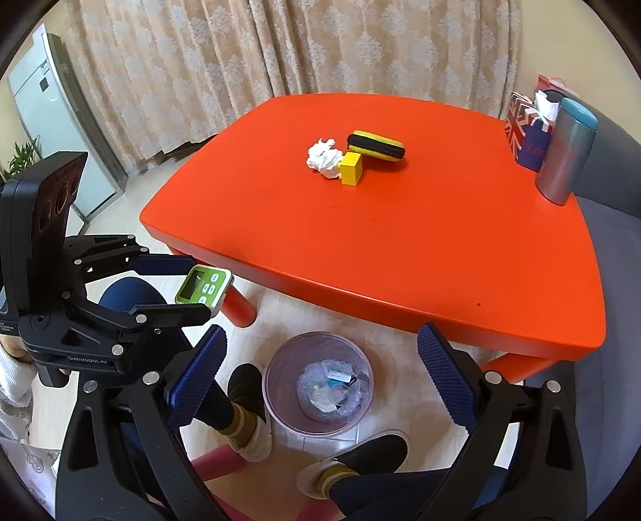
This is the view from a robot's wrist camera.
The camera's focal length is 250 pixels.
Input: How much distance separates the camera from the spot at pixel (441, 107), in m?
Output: 0.441m
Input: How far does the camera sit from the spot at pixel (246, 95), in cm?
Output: 109.8cm
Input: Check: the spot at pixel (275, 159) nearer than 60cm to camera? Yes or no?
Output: Yes
